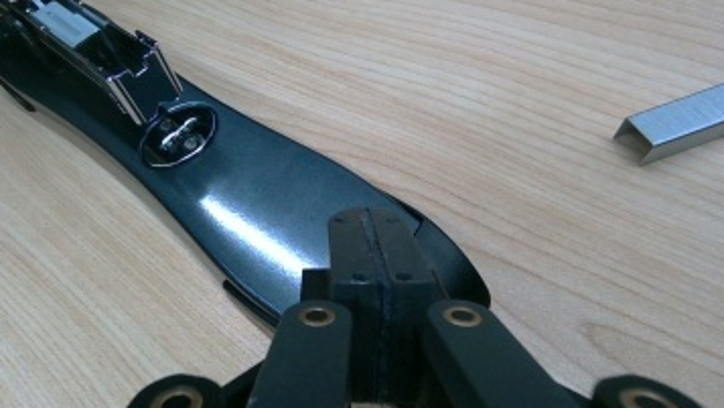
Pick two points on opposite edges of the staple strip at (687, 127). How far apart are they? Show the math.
True span: about 1.6 cm
Opposite edges: (677, 98), (695, 148)
Span in pixels = sqrt((695 - 677)^2 + (148 - 98)^2) = 53 px
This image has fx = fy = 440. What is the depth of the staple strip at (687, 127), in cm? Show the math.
Distance = focal length * true span / span in pixels = 440 * 1.6 / 53 = 13.3 cm
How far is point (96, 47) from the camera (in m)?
0.134
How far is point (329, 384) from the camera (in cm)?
5.5
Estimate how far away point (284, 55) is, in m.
0.185
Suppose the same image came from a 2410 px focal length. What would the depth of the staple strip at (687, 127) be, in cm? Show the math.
Distance = focal length * true span / span in pixels = 2410 * 1.6 / 53 = 72.8 cm
